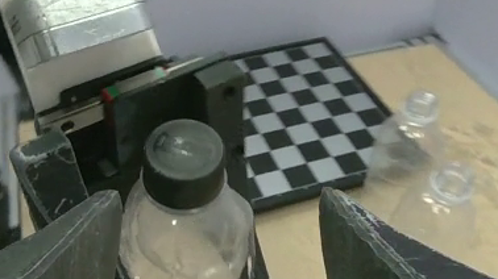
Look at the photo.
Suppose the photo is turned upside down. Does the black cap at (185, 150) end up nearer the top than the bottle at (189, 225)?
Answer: No
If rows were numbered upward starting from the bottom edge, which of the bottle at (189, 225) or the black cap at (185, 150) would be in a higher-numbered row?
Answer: The black cap
